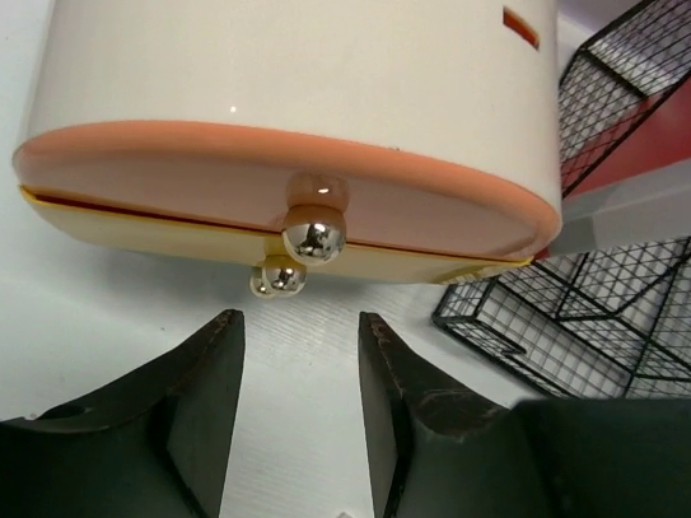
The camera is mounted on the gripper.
Do you think the spot at pixel x=409, y=423 or the spot at pixel x=187, y=24 is closer to the camera? Tell me briefly. Pretty sure it's the spot at pixel x=409, y=423.
Tell me how far into the scene the spot at pixel x=6, y=455 sits, measured from the camera. Tell me briefly. Estimated at 41 millimetres.
Which sits closer to the camera, the spot at pixel x=479, y=61 or the spot at pixel x=532, y=433, in this frame? Tell me briefly. That would be the spot at pixel x=532, y=433.
I need to know: is the spot at pixel x=265, y=503 over 590 millimetres from the camera? no
